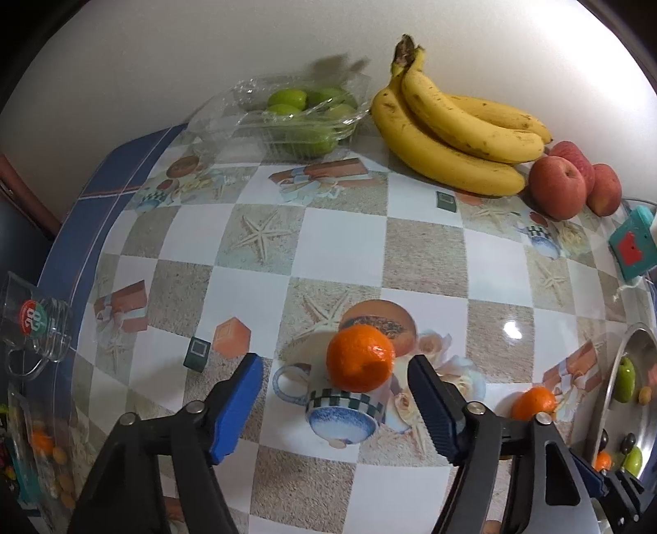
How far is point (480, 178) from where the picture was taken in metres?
0.187

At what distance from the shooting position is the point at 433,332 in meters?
0.164

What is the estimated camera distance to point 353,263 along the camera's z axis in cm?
18.5

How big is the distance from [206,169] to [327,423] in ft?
0.931

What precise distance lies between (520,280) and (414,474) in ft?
0.567

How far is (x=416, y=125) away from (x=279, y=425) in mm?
271

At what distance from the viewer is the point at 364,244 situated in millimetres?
190

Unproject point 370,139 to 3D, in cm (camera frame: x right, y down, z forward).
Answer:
(4.3, -16.7, 24.5)

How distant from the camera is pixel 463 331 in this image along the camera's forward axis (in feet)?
0.532

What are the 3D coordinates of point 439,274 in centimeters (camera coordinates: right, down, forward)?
(8.0, -1.1, 17.7)

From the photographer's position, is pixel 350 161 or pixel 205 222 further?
pixel 350 161

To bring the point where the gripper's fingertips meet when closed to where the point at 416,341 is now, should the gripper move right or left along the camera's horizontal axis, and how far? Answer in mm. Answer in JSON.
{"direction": "right", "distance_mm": 58}

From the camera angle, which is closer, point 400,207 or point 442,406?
point 442,406

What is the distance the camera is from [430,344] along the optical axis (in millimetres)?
162

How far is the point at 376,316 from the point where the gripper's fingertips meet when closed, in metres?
0.053

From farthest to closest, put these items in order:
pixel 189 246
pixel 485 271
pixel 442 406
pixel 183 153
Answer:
1. pixel 183 153
2. pixel 189 246
3. pixel 485 271
4. pixel 442 406

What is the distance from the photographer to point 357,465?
0.135 meters

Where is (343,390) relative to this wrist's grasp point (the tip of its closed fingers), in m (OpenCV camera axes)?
(0.007, 0.031, 0.024)

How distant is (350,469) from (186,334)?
156 millimetres

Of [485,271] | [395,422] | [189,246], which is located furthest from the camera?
[189,246]

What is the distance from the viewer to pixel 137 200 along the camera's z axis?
0.767 ft

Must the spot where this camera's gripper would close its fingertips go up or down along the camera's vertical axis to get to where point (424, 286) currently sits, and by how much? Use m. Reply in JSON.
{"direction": "up", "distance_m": 0.037}

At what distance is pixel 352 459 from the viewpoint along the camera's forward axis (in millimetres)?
137

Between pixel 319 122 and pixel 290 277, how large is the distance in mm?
136

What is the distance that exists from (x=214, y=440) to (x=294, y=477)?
11.3 cm

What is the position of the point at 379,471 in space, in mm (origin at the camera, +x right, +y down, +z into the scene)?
(30, 120, 132)

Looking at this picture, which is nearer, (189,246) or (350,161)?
(189,246)
